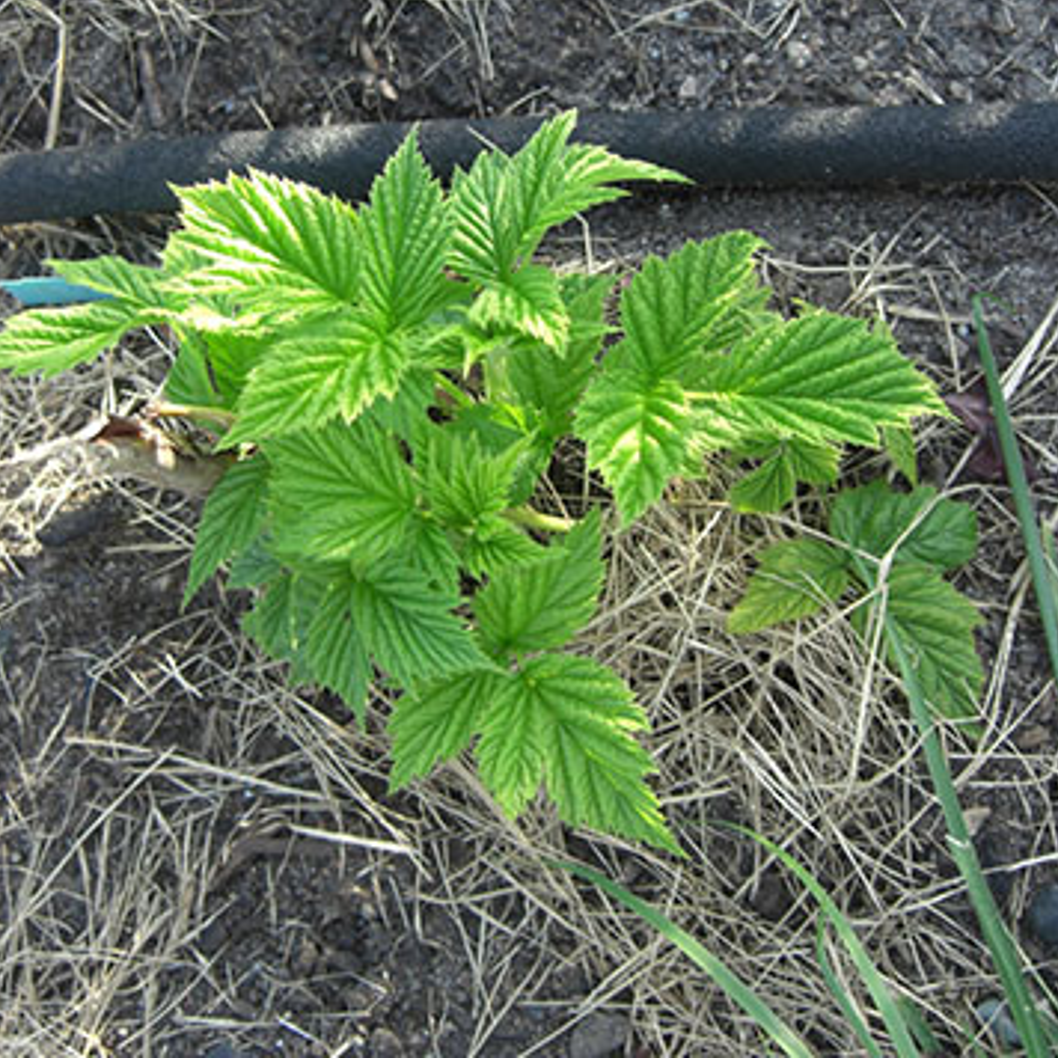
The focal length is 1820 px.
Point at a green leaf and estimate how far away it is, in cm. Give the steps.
Position in the image: (815, 384)
Endpoints: (699, 384), (931, 384)
Apparent size = 931 - 699 = 232 px
Physical size ≈ 6.0 cm
Depth = focal length * physical size / apparent size = 1820 * 6.0 / 232 = 47.1 cm
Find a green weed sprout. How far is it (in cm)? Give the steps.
Position in the image: (465, 435)
Endpoints: (10, 319), (901, 444)
Apparent size = sqrt((901 - 10)^2 + (444 - 319)^2) = 900 px
Physical size ≈ 23.4 cm
Depth = focal length * physical size / apparent size = 1820 * 23.4 / 900 = 47.3 cm
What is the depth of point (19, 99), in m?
0.647
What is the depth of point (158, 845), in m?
0.561
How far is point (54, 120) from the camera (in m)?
0.643
